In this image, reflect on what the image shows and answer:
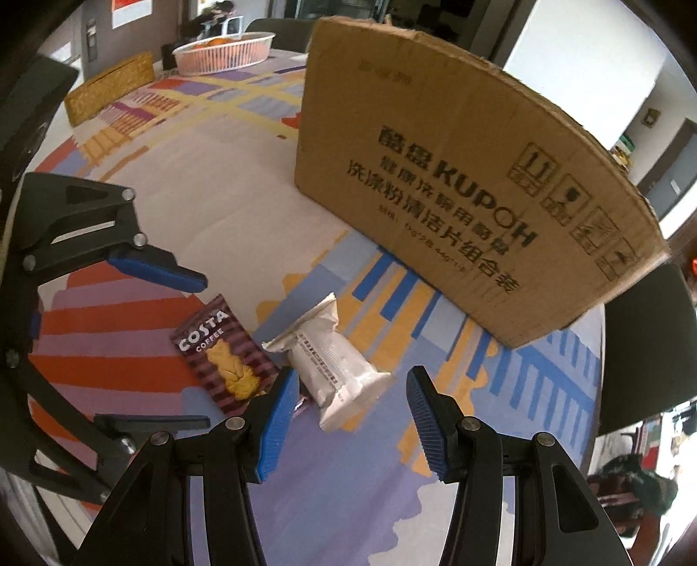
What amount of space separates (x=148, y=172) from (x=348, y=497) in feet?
1.16

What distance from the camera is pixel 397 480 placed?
13.6cm

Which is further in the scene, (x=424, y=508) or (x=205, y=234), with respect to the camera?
(x=205, y=234)

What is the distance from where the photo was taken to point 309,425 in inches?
5.65

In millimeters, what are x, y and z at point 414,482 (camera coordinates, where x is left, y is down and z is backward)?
(-39, 114, -137)

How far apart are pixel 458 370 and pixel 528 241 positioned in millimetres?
101

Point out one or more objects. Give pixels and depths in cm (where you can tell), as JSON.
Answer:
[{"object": "maroon Costa biscuit packet", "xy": [227, 353], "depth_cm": 14.5}, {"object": "white sealed snack packet", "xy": [335, 365], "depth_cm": 13.7}, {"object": "open-topped cardboard box", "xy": [458, 183], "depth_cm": 12.7}, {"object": "dark chair", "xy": [644, 348]}]

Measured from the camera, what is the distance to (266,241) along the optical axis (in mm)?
195

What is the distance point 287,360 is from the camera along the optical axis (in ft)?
0.51

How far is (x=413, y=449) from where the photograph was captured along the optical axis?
0.15 m

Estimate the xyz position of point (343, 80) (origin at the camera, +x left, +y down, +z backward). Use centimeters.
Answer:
(0.5, -12.6, -11.6)

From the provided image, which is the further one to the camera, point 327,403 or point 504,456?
point 327,403

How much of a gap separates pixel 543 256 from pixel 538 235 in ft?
0.04

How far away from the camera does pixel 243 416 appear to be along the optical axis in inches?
3.23

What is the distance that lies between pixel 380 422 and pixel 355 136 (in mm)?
177

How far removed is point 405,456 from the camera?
14.4cm

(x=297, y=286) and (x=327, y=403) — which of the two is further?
(x=297, y=286)

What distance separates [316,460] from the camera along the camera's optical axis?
135mm
